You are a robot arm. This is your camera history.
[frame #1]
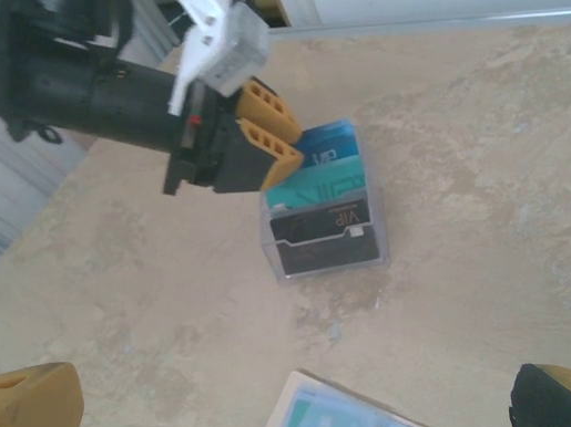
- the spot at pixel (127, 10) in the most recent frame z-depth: 29.0 centimeters
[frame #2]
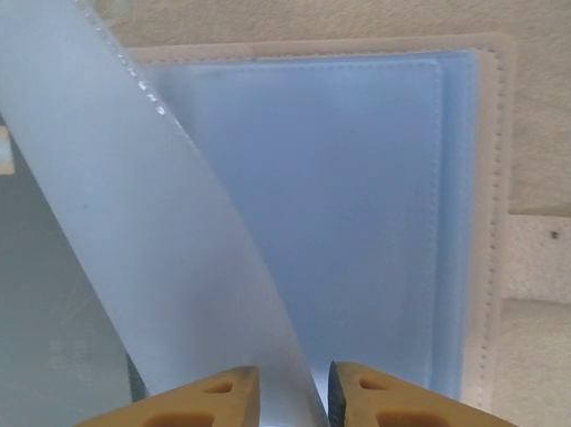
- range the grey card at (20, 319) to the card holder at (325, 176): 8.7 centimeters
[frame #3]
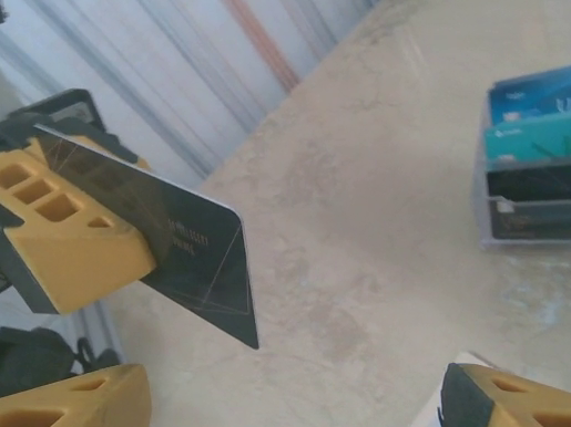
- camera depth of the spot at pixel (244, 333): 13.1 centimeters
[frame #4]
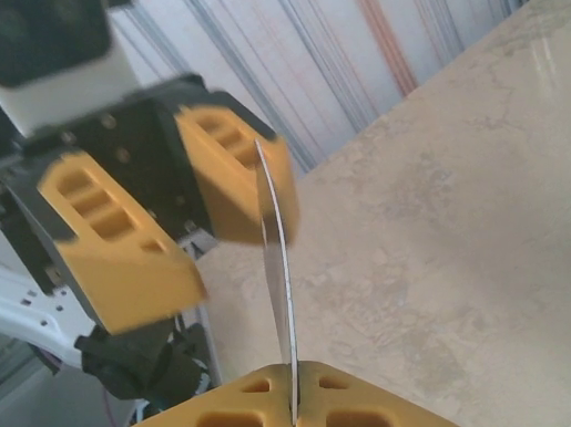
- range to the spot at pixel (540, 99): 52.7 centimeters
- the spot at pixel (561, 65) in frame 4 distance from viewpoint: 54.9 centimeters
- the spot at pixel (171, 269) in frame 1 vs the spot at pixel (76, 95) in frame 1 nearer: the spot at pixel (76, 95) in frame 1
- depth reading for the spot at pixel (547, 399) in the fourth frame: 30.1 centimeters
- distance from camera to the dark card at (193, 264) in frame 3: 12.5 centimeters
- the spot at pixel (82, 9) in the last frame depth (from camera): 14.9 centimeters
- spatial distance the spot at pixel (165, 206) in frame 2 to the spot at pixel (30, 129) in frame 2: 3.5 centimeters
